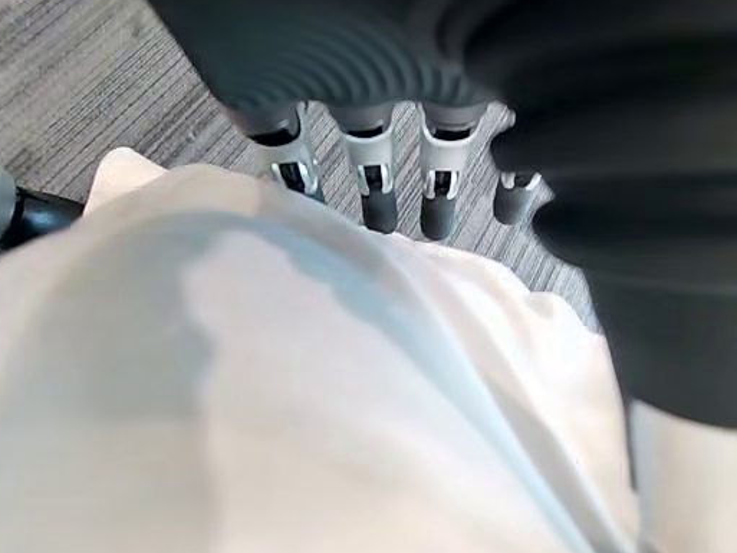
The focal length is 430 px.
### The spot at x=134, y=479 vs the spot at x=684, y=420: is the first one farther from the camera?
yes

### The spot at x=56, y=188 vs the spot at x=552, y=178: is the first one farther from the camera?
yes

### The spot at x=164, y=464 vs the spot at x=257, y=65: is the first one farther from the camera?
yes

### Distance from camera to the spot at x=667, y=105: does it exceed 1 inch?
yes

### What distance separates the spot at x=684, y=420 from the spot at x=164, y=464?
Roughly 5.5 inches.

